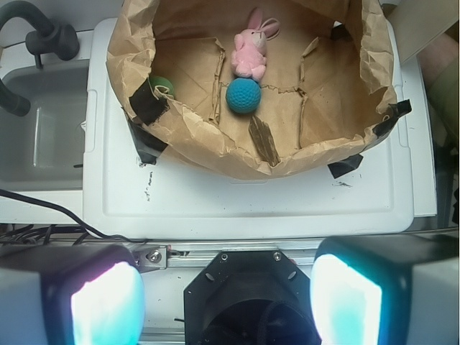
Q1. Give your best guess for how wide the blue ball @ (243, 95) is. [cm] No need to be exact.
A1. About 4 cm across.

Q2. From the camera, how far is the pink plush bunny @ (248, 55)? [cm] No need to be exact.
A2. 26 cm from the camera.

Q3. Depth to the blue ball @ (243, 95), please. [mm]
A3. Close to 262 mm.

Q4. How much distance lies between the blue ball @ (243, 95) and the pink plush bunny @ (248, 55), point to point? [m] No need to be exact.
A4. ~0.05 m

